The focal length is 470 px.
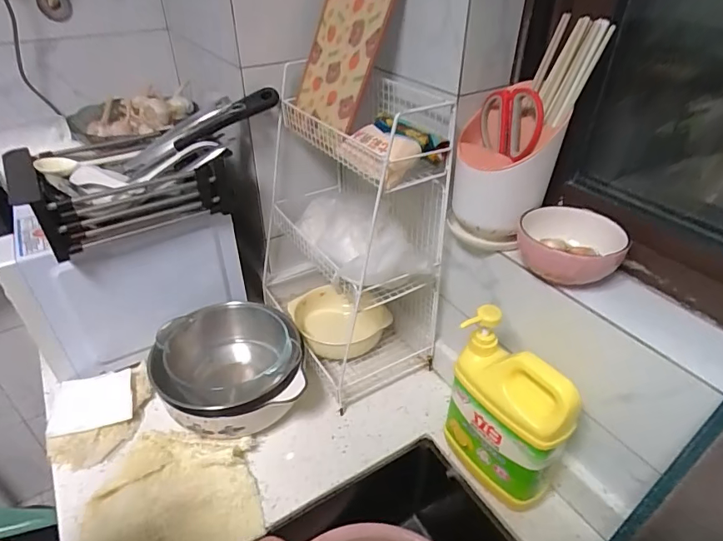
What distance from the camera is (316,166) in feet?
2.658

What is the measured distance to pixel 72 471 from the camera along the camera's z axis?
2.109ft

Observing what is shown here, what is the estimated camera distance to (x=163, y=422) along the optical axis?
2.424 ft

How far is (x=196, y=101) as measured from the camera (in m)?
1.015

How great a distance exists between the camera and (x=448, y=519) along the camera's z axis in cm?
79.0

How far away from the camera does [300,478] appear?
635 millimetres

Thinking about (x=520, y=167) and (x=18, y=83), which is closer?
(x=520, y=167)

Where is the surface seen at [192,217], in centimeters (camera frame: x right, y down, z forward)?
(-25.4, -7.9, 69.8)

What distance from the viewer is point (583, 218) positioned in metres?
0.552

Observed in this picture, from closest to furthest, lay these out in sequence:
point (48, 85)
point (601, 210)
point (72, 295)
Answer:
point (601, 210) → point (72, 295) → point (48, 85)

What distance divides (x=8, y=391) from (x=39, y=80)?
77.0cm

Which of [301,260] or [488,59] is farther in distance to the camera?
[301,260]

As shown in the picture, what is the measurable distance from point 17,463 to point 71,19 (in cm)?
115.5

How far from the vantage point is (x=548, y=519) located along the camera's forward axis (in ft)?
1.943

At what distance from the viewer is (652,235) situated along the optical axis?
0.528 m

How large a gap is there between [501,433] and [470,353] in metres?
0.098

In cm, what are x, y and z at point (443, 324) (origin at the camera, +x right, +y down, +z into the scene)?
(13.4, 8.8, 76.0)

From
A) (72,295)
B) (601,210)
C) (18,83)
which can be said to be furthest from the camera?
(18,83)

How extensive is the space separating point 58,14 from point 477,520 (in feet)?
3.933

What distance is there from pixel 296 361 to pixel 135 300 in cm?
30.1

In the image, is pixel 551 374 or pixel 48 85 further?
pixel 48 85

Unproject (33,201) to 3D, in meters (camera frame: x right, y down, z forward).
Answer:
(-0.398, -0.084, 0.561)

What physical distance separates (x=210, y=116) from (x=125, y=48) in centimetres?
37.1
